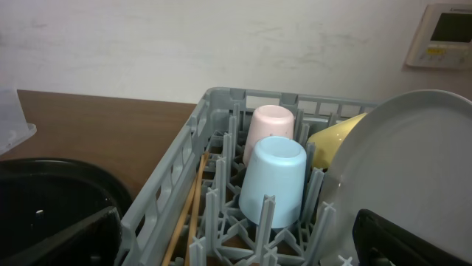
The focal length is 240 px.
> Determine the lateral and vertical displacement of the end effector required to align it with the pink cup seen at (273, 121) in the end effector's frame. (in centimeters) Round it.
Right 5 centimeters; down 5 centimeters
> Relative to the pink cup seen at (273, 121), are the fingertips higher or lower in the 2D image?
Lower
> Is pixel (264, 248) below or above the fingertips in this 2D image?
Below
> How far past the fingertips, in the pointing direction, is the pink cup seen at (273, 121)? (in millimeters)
226 millimeters
